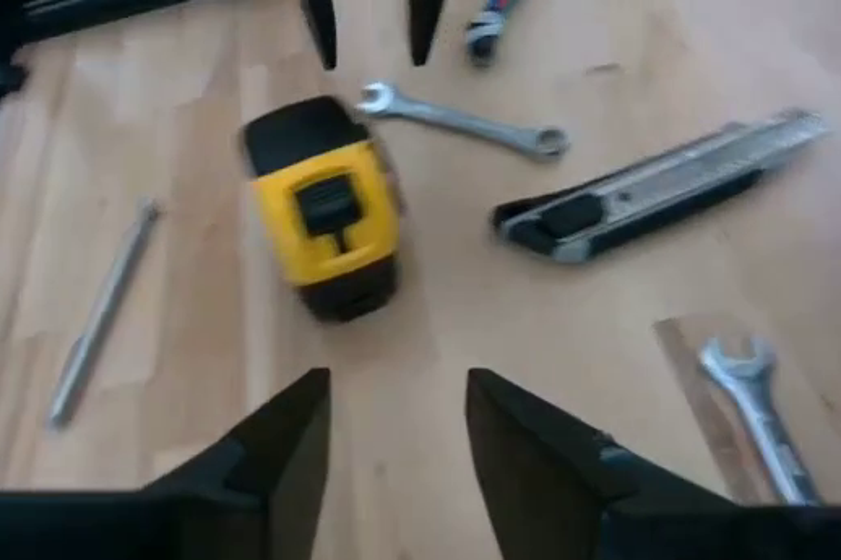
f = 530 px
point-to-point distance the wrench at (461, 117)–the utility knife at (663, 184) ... 10.7 cm
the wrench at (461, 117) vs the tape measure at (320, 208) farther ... the wrench
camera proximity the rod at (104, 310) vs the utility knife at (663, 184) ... the utility knife
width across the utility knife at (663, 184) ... 3.2 cm
